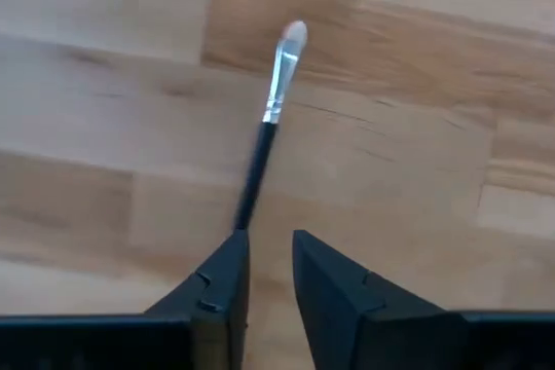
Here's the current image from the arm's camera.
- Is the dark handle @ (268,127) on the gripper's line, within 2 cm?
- No.
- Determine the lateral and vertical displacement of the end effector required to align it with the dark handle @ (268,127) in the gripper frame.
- Left 1 mm / up 31 mm.
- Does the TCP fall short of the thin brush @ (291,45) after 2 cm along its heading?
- Yes.
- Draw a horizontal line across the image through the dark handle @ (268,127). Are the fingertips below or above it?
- Below.
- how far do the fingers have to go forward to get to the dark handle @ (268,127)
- ~33 mm.
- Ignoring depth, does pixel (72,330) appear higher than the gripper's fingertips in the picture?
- No.
